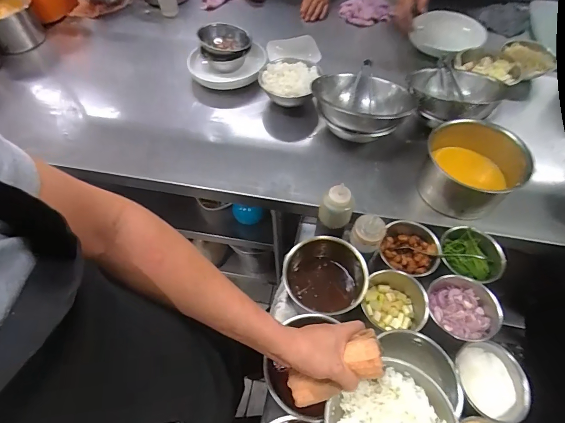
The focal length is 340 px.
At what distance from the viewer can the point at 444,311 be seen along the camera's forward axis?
640 millimetres

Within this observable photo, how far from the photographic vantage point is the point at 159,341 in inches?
13.45

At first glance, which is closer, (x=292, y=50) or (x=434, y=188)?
(x=434, y=188)

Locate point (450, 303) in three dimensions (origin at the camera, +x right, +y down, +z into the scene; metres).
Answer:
(0.326, 0.178, 0.651)

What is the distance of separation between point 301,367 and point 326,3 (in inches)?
47.67

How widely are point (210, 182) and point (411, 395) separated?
0.577 meters

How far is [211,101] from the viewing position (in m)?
1.010

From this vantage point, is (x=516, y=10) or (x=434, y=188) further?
(x=516, y=10)

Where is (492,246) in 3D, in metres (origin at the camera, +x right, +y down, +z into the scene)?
(0.431, 0.072, 0.690)

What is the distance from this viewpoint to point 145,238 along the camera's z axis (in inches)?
13.95

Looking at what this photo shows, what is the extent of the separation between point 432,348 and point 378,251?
217 mm

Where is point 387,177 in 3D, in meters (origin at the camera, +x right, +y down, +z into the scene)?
(0.253, -0.081, 0.806)

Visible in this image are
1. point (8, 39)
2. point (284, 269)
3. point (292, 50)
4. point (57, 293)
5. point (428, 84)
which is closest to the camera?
point (57, 293)

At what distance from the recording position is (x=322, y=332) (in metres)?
0.443

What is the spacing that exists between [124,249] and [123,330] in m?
0.087

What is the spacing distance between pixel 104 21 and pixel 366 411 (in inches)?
58.02

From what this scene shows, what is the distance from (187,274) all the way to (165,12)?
1259 millimetres

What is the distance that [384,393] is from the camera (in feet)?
1.583

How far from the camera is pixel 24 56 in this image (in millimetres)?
1139

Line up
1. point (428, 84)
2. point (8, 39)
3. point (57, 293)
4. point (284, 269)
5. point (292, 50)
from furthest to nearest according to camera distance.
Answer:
point (8, 39), point (292, 50), point (428, 84), point (284, 269), point (57, 293)

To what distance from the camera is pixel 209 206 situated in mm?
1085

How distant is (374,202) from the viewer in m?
0.743
